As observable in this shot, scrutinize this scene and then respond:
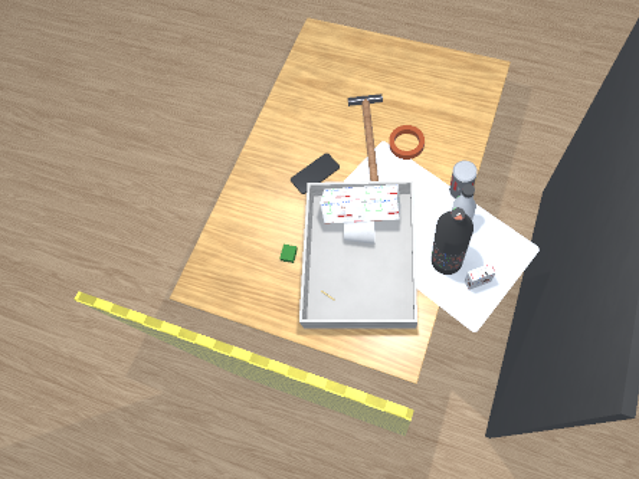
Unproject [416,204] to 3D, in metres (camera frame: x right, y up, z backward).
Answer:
(0.282, 0.100, -1.513)

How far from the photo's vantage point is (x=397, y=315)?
1.400 metres

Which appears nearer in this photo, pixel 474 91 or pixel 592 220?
pixel 592 220

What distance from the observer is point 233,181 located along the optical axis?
1.626 m

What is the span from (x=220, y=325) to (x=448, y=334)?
37.64 inches

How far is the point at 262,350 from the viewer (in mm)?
2230

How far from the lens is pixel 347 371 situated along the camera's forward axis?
7.045 feet

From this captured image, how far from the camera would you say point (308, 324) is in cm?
137.9

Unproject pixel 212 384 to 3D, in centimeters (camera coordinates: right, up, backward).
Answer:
(-43.2, -59.0, -220.9)

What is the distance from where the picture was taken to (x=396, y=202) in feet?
4.497

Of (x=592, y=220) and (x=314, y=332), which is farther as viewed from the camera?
(x=314, y=332)

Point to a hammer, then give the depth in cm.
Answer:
(369, 128), 160.1 cm

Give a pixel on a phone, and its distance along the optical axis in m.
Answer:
(315, 173), 1.589 m

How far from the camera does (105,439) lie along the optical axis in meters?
2.191

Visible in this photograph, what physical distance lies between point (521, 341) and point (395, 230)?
2.150 ft

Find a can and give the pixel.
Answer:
[462,177]

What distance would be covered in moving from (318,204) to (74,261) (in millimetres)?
1480

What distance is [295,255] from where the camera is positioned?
1.505 meters

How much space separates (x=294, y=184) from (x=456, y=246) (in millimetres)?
568

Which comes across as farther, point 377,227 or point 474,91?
point 474,91
